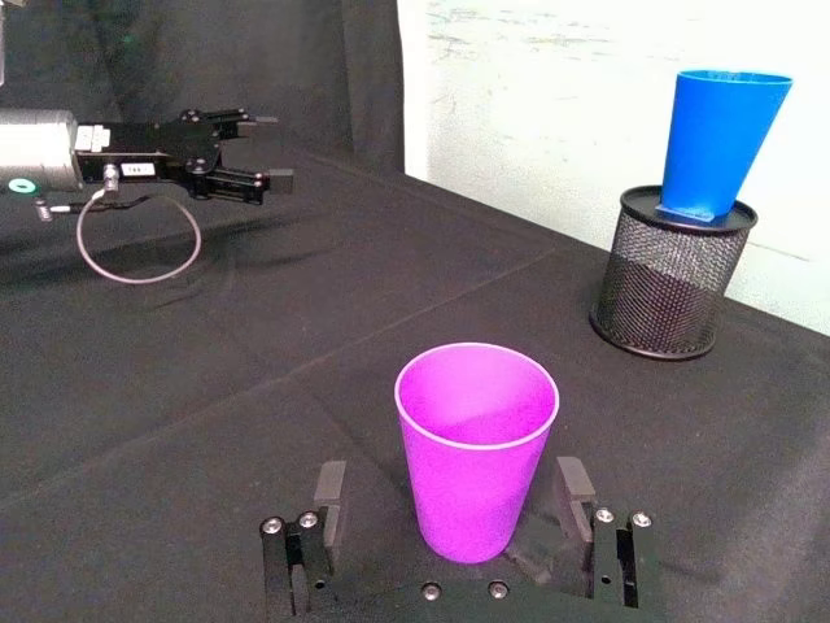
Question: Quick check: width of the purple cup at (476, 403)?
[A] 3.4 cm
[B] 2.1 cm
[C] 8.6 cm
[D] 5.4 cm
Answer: D

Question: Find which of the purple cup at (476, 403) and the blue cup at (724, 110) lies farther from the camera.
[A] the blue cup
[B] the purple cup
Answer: A

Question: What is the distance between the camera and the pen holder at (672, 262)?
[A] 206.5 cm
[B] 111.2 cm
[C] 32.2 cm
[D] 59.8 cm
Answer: C

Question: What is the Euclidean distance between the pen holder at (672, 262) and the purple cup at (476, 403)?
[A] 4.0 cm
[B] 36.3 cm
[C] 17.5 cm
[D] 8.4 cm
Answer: C

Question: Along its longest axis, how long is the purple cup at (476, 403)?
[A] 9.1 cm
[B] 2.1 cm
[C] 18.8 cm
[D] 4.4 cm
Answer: A

